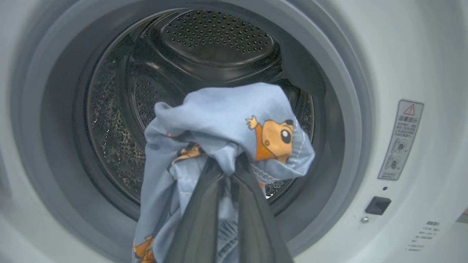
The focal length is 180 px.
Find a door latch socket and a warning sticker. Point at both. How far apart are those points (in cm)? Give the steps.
Door latch socket: at (377, 205), depth ≈ 19.0 cm
Warning sticker: at (400, 140), depth ≈ 16.3 cm
Difference in the image plane ≈ 7.4 cm
Depth difference = 19.0 - 16.3 = 2.7 cm
Distance = √(difference in the image plane² + depth difference²) = √(7.4² + 2.7²) = 7.9 cm
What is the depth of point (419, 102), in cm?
14.9
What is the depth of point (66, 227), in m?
0.185
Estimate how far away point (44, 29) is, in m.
0.112
